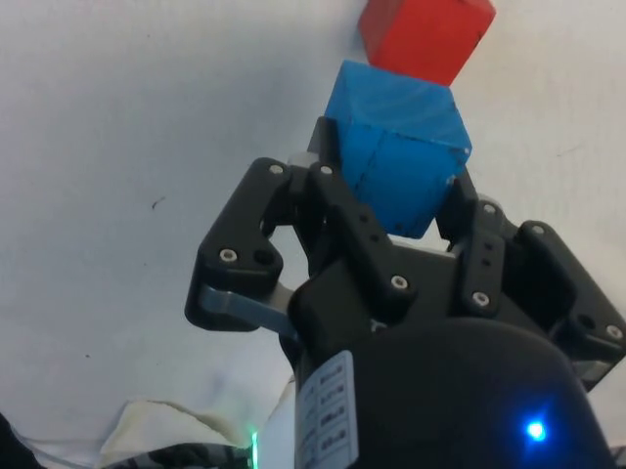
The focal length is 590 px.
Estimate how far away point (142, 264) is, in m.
0.481
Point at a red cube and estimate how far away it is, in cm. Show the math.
Location: (426, 33)
Edges: (363, 43), (477, 43)
Size in the image = 477 - 363 = 114 px
Actual size ≈ 6.0 cm
Distance = focal length · actual size / size in the image = 590 · 6.0 / 114 = 31.1 cm
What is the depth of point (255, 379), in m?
0.589
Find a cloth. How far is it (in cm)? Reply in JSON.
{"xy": [161, 427], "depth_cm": 64.7}
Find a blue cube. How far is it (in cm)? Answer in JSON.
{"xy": [400, 146], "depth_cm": 21.4}
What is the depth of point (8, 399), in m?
0.610
